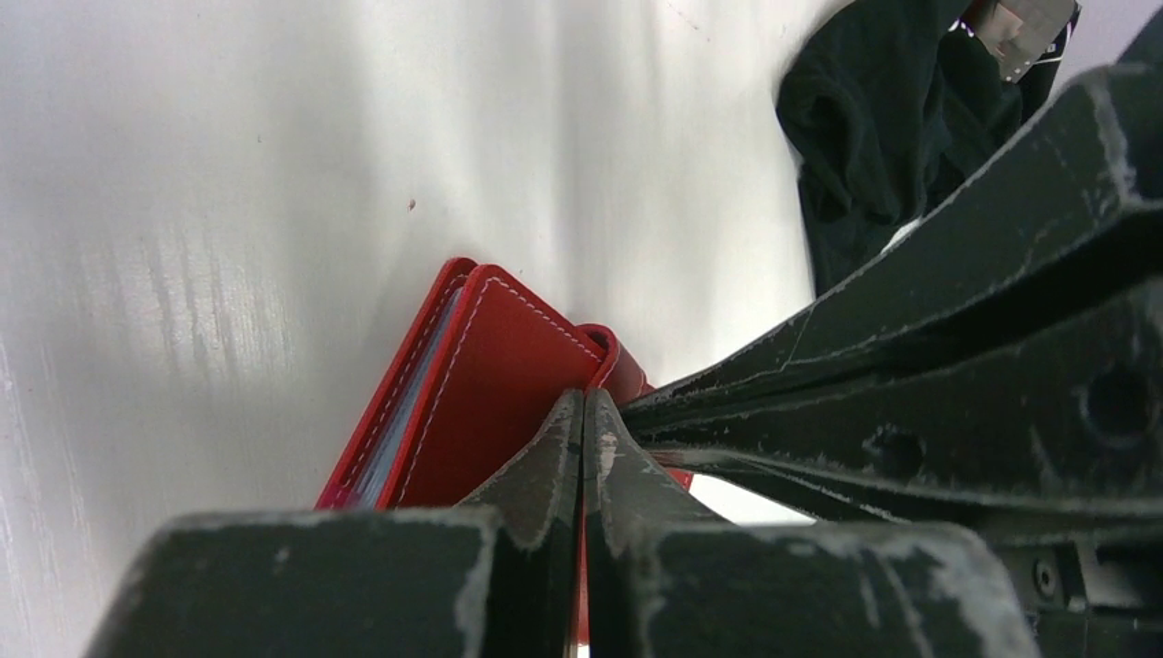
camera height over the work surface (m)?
0.12
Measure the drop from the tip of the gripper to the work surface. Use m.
0.02
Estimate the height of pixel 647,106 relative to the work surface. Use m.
0.00
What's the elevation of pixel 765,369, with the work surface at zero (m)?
0.07
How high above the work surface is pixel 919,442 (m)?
0.10
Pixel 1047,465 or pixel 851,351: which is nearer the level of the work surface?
pixel 851,351
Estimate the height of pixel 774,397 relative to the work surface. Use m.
0.07
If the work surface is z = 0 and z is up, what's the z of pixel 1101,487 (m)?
0.12
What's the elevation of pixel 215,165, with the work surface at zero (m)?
0.00
